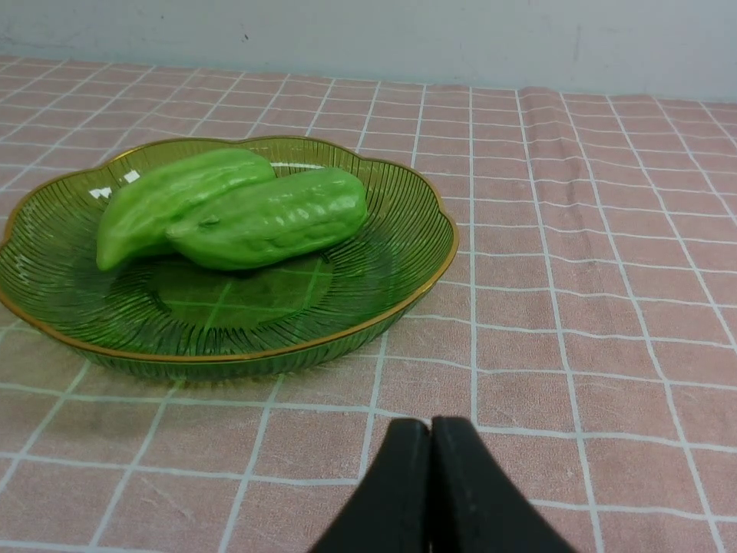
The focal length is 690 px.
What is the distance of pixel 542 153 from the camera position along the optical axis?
0.585m

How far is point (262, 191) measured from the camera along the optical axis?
40.6 centimetres

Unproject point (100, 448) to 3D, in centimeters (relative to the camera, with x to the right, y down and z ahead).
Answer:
(-11.6, 7.5, 30.8)

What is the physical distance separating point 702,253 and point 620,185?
0.105 meters

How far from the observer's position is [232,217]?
39.1 cm

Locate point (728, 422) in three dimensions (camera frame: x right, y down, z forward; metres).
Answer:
(0.170, 0.069, 0.321)

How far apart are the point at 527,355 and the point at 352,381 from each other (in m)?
0.095

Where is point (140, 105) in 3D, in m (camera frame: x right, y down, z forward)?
(-0.214, -0.160, 0.673)

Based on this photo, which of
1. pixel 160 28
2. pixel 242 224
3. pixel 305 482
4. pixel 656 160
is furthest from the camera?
pixel 160 28

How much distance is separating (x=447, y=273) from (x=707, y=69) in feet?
1.562

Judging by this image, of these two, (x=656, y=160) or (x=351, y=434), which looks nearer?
(x=351, y=434)

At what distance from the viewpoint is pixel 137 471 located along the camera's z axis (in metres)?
0.297

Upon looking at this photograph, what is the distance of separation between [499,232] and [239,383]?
8.59 inches

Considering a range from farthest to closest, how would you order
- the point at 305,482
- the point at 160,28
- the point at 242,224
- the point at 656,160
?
the point at 160,28
the point at 656,160
the point at 242,224
the point at 305,482

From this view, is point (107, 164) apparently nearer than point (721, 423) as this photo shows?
No

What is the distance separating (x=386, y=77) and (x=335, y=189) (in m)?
0.390

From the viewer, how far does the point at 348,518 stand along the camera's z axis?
0.274 feet

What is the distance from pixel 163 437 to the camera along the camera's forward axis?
0.312 m

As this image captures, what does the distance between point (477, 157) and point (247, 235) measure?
256 mm

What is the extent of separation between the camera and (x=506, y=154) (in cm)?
58.2

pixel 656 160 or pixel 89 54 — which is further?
pixel 89 54

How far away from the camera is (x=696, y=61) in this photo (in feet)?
2.360

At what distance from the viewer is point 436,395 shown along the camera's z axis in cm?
33.5
